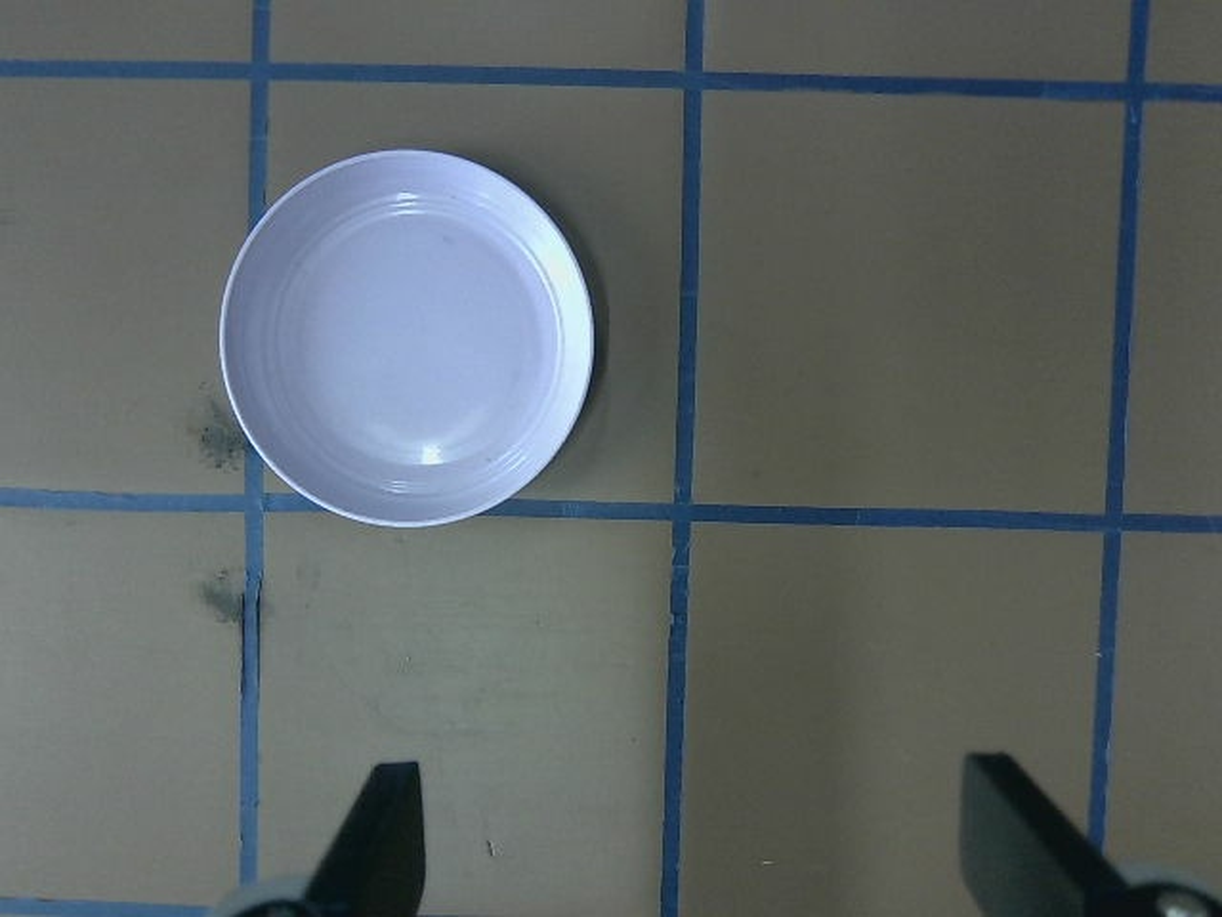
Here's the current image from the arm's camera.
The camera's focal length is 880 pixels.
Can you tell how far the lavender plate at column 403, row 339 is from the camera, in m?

approx. 0.489 m

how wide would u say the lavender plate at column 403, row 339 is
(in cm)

approx. 19.8 cm

